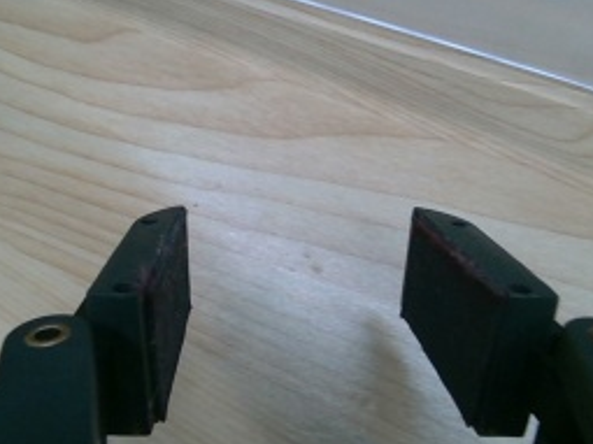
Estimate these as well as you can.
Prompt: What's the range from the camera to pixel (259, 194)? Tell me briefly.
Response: Depth: 14.0 cm.

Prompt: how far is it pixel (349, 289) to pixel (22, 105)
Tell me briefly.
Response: It's about 11.7 cm.

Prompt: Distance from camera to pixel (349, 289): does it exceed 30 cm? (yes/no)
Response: no

